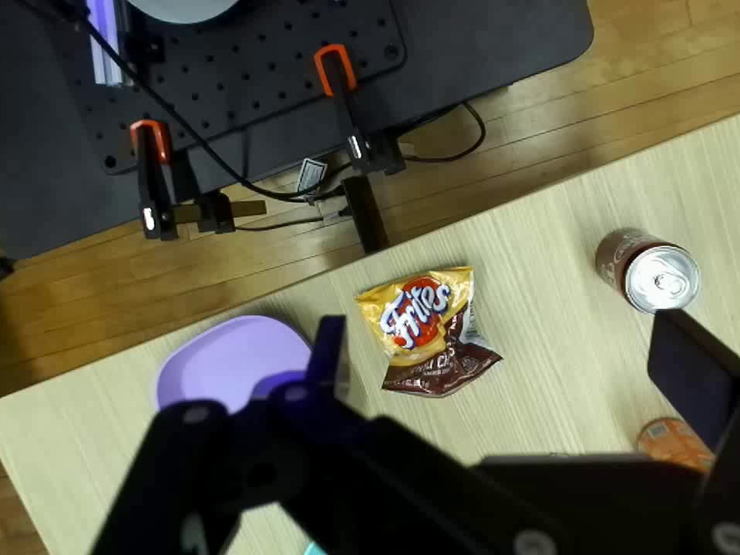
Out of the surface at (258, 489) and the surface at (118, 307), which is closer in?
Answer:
The surface at (258, 489).
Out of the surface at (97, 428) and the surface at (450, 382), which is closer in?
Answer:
The surface at (450, 382).
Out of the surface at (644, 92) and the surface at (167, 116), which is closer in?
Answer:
The surface at (167, 116).
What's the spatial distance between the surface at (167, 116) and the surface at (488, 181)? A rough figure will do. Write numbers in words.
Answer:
Eighty-three centimetres.
